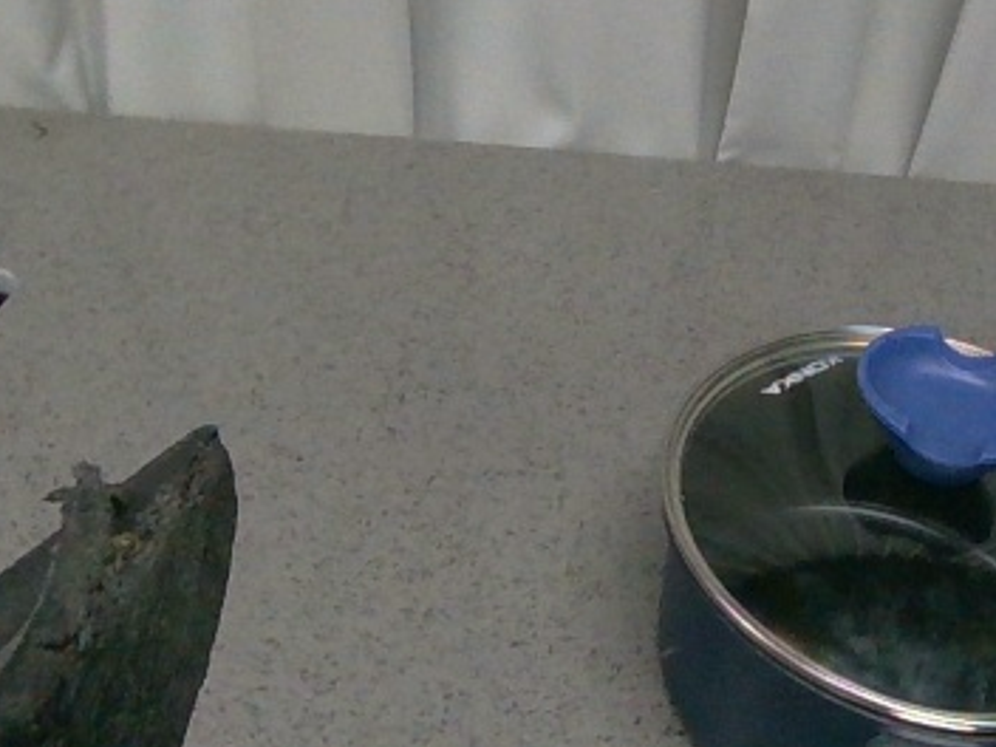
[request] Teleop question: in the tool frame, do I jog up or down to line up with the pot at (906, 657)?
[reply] down
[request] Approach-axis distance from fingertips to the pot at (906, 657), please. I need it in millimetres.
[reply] 140 mm
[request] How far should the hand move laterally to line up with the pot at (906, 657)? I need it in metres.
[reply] right by 0.078 m
